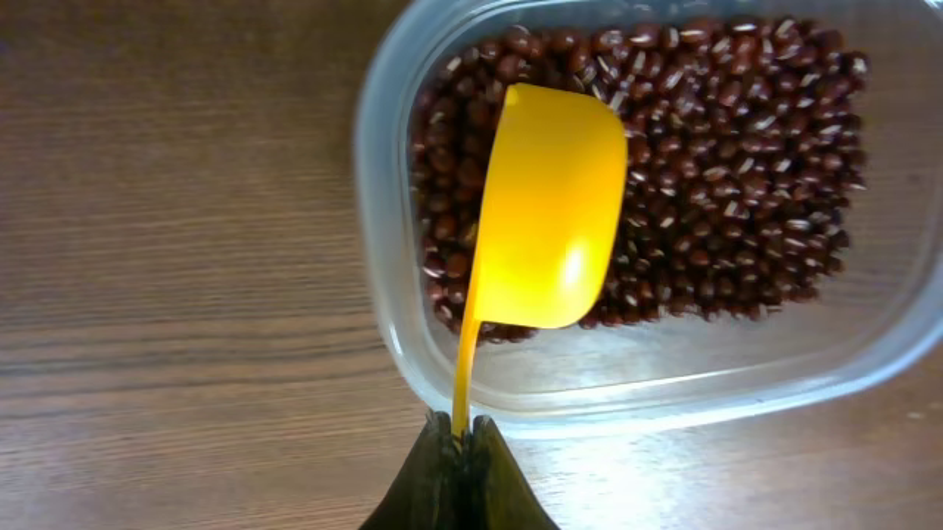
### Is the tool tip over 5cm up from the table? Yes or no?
yes

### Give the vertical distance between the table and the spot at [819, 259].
4.6cm

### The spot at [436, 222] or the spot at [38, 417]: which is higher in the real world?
the spot at [436, 222]

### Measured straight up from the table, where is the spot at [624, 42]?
3.8cm

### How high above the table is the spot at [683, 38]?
4.1cm

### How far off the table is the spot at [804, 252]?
4.5cm

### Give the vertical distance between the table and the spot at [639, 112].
3.9cm

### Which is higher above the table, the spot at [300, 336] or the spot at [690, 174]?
the spot at [690, 174]

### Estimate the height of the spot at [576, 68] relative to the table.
3.6cm

